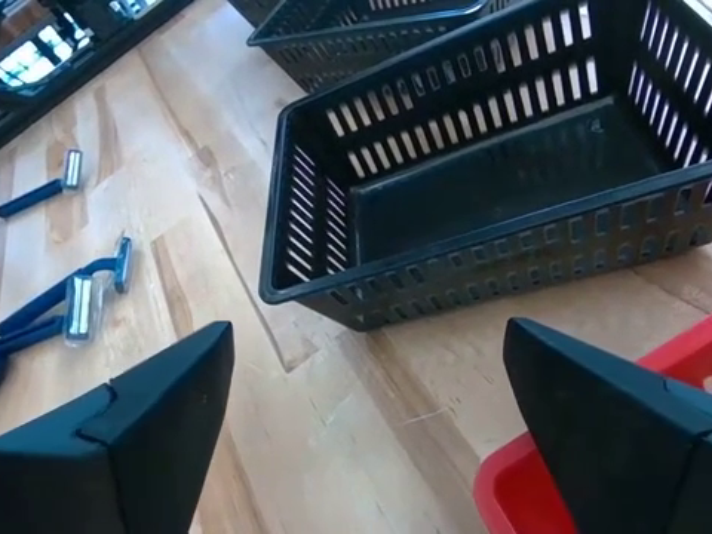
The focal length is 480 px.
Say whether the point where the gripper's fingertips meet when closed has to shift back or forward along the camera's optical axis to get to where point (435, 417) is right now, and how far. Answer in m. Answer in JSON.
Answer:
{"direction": "forward", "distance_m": 0.060}

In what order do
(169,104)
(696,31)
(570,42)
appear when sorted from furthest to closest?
(169,104) > (570,42) > (696,31)

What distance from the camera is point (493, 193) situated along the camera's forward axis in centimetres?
21.3

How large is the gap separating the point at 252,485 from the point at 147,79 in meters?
0.468

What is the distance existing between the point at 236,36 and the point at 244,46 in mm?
34

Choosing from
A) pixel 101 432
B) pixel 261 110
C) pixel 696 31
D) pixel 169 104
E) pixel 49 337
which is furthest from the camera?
pixel 169 104

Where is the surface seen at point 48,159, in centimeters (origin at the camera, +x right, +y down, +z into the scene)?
(-32.7, -11.4, 49.4)

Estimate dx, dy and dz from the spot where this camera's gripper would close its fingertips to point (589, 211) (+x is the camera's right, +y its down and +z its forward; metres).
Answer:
(0.057, -0.033, 0.023)

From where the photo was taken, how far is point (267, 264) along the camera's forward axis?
0.165m

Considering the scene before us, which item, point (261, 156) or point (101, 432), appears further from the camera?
point (261, 156)

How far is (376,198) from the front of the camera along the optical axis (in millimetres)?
242

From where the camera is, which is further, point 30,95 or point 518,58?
point 30,95

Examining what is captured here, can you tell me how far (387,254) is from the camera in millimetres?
218

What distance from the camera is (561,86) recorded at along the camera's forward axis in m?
0.216

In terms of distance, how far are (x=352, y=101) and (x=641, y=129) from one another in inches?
4.74

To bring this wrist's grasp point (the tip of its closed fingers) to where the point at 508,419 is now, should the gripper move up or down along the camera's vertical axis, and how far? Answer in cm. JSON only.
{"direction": "down", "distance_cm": 3.2}

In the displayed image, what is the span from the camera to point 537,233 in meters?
0.141

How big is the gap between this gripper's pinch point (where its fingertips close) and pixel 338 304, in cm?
6.2

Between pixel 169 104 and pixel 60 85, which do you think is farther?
pixel 60 85

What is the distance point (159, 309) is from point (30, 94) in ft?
1.654

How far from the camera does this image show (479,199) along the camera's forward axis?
0.215 meters

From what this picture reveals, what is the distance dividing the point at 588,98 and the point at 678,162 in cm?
5.5

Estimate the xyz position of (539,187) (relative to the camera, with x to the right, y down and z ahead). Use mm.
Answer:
(77, -33, 205)

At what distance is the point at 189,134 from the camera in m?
0.384

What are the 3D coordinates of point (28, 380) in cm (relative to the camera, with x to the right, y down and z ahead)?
(-19.7, 6.9, 28.0)

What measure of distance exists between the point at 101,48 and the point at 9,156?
0.177 m

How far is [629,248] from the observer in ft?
0.517
